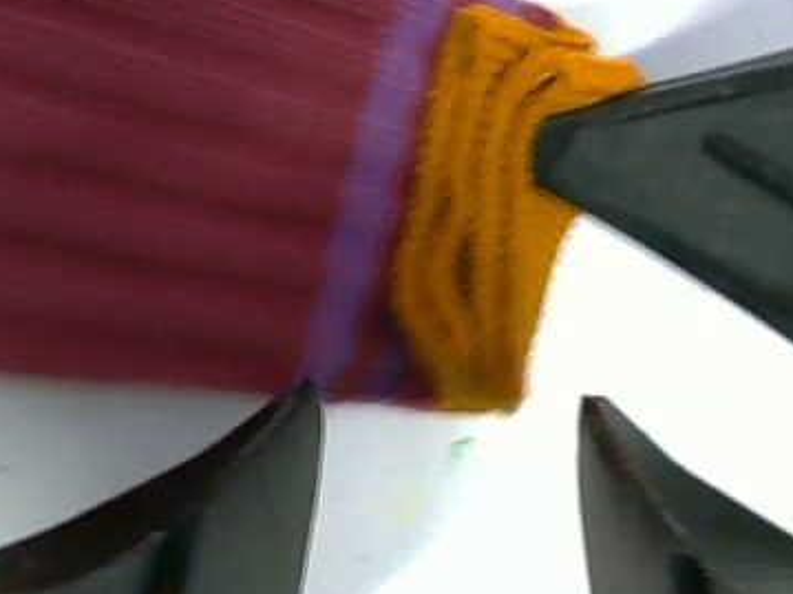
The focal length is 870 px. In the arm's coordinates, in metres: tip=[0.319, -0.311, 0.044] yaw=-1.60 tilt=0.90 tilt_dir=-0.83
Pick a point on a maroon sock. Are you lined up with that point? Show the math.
Maroon sock: pixel (100, 104)
Where the gripper would land if it went straight down: (363, 368)
Gap right in the picture ≈ -0.044 m
Gap up in the picture ≈ 0.052 m
Picture right, in the arm's axes = (cos(yaw), sin(yaw)) = (cos(-1.60), sin(-1.60)) = (-0.029, -1.000)
Picture up, in the arm's axes = (-sin(yaw), cos(yaw)) = (1.000, -0.029)
Move = gap right × picture right + gap up × picture up = -0.044 × (-0.029, -1.000) + 0.052 × (1.000, -0.029) = (0.053, 0.042) m
New position = tip + move = (0.319, -0.311) + (0.053, 0.042) = (0.372, -0.269) m
Distance to move = √(0.053² + 0.042²) = 0.068 m
Lined up (within 0.02 m)? 0.068 ≥ 0.02, so no
